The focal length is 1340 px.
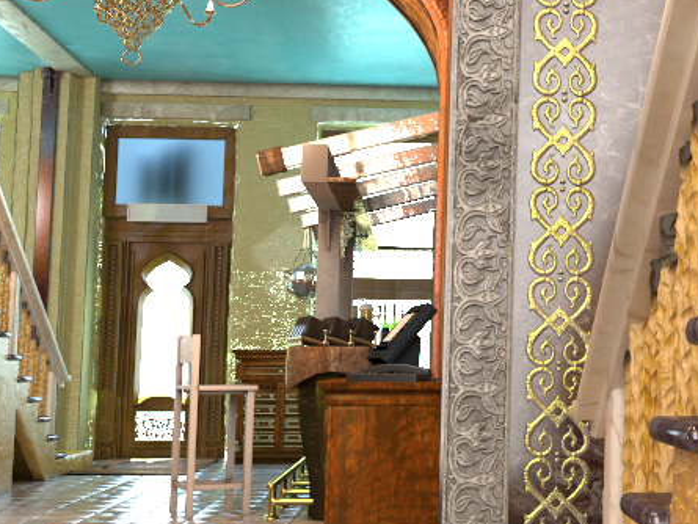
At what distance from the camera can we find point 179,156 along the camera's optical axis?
54.0 feet

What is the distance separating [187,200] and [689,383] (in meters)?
13.8

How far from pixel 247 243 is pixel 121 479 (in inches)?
145

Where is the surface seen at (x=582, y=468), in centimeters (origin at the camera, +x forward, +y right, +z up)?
(492, 89, -77)

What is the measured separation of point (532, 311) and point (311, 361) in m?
4.58

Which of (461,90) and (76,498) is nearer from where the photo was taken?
(461,90)

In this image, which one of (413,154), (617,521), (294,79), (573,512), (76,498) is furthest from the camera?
(294,79)

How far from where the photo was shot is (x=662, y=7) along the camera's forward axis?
5047 millimetres

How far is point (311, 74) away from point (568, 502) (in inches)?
442

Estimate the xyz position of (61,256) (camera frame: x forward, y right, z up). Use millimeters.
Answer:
(15752, -3141, 63)

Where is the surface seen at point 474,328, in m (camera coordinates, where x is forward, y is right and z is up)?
(4.90, 0.47, -0.25)

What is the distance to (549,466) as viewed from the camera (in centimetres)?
493

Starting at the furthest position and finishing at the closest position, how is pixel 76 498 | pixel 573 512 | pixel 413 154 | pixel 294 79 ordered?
pixel 294 79
pixel 76 498
pixel 413 154
pixel 573 512

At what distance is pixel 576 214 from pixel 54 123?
11.6m

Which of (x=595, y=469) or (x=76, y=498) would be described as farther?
(x=76, y=498)

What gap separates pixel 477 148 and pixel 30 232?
11475mm

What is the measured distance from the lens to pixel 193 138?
16.4 metres

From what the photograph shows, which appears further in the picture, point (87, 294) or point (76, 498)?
point (87, 294)

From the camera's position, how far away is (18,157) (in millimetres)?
16037

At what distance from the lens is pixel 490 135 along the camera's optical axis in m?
4.95

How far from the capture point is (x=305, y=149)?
9.18 metres

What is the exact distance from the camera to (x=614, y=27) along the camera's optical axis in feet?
16.6

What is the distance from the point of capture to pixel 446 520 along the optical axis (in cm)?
485
